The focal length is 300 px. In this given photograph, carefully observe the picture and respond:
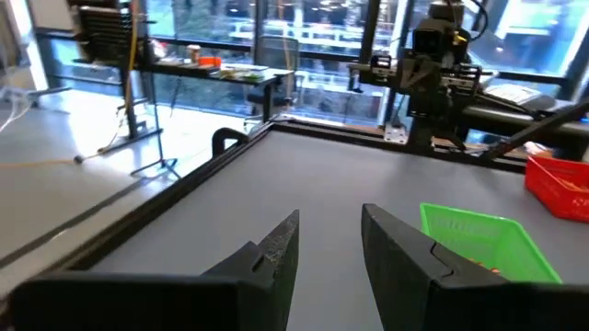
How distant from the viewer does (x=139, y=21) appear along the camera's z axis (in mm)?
1996

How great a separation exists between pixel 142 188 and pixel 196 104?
188.9cm

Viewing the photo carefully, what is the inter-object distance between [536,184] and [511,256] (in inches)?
11.26

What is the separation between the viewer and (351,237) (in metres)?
0.389

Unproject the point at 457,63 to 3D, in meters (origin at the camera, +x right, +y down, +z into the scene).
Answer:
(0.289, -0.189, 0.532)

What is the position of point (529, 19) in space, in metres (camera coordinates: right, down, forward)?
(2.192, -1.407, 2.783)

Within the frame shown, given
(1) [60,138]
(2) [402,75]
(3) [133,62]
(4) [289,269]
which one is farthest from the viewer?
(1) [60,138]

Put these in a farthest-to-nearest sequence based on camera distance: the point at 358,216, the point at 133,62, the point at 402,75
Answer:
the point at 133,62, the point at 402,75, the point at 358,216

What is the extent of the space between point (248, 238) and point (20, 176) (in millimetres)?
2592

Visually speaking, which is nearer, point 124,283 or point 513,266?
point 124,283

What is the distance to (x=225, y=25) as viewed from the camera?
3432 mm

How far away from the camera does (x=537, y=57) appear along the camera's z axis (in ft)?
9.431

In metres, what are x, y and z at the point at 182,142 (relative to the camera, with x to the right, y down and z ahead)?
(-1.143, -0.257, 2.964)

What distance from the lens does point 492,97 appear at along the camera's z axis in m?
0.969

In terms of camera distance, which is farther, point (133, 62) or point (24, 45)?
point (24, 45)

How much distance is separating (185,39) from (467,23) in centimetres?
373.0

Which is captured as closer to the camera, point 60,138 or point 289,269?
point 289,269

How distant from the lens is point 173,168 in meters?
2.405

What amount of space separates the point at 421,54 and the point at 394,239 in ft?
1.729

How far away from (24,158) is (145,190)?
116.6cm

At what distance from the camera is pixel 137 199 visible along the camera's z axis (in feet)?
6.490

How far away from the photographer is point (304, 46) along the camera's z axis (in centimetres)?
330.5

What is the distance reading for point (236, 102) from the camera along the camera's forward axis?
358.6 cm
